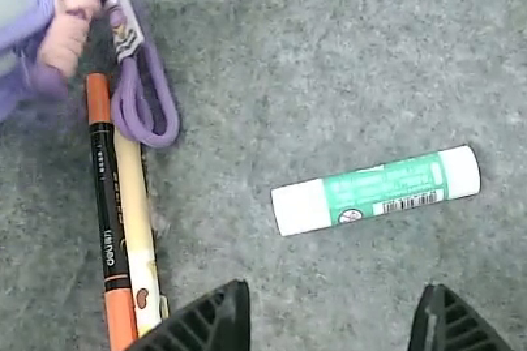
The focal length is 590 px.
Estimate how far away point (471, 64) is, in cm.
26.6
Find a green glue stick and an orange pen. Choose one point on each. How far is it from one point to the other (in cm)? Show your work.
Green glue stick: pixel (441, 176), depth: about 23.5 cm
Orange pen: pixel (120, 311), depth: about 23.9 cm
Gap in the image plane: about 14.0 cm
Depth gap = 23.9 - 23.5 = 0.4 cm
Distance = sqrt(gap in the image plane^2 + depth gap^2) = sqrt(14.0^2 + 0.4^2) = 14.0 cm
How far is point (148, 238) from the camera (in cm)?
25.0
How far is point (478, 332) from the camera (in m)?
0.112
